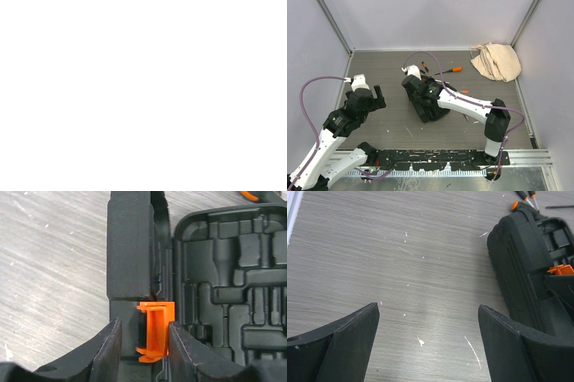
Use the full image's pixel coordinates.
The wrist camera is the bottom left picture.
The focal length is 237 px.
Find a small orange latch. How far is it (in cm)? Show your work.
Location: (155, 315)
Endpoints: (155, 301), (155, 361)
Span in pixels = 361 - 301 = 60 px
Real span ≈ 3.8 cm
Depth = focal length · real span / span in pixels = 237 · 3.8 / 60 = 15.0 cm
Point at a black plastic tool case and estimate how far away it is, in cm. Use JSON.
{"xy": [241, 288], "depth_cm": 27.5}
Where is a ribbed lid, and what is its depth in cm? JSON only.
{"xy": [133, 234], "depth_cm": 15.6}
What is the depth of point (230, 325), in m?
0.28
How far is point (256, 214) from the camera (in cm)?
26.9
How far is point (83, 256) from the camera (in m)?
0.33
